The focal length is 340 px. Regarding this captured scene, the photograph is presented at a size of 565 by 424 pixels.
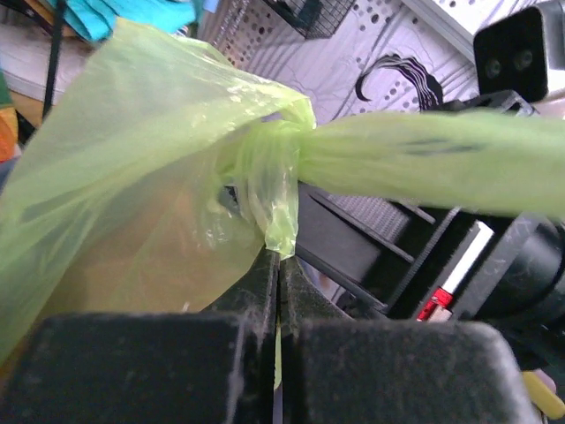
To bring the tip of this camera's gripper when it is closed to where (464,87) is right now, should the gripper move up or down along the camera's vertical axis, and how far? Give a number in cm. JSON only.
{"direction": "up", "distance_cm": 26.3}

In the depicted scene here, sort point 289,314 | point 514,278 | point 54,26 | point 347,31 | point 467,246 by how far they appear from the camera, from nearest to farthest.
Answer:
point 289,314
point 467,246
point 514,278
point 54,26
point 347,31

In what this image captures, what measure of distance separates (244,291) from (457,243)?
0.296ft

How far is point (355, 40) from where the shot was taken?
2.330 feet

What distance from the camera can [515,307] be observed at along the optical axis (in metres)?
0.166

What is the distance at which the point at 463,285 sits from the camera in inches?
5.36

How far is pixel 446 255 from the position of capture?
0.444 ft

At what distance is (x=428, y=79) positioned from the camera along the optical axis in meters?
0.676

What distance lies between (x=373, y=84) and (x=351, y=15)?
143mm

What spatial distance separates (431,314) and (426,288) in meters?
0.011

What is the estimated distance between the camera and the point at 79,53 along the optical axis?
0.518 metres

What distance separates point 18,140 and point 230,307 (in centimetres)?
58.3

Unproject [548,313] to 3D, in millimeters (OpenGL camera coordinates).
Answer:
(129, -46, -164)

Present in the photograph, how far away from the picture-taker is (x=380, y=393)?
0.030m

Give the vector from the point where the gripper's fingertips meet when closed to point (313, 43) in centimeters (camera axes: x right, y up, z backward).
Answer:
(7.0, 39.8, -60.5)

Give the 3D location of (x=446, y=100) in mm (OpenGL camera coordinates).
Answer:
(324, 232, -676)

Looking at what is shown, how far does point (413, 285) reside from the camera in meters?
0.136

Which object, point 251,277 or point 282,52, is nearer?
point 251,277

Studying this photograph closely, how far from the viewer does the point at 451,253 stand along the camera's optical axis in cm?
13.4

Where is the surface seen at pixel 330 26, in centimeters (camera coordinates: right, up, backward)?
(9.7, 39.0, -69.6)

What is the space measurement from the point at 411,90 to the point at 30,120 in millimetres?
684

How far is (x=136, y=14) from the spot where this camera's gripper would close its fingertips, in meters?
0.439

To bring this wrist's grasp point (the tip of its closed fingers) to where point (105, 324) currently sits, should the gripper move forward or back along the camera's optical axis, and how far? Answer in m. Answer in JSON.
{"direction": "back", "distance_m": 0.116}

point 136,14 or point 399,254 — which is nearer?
point 399,254

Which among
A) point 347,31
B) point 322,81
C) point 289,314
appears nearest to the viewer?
point 289,314

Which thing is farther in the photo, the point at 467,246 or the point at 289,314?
the point at 467,246
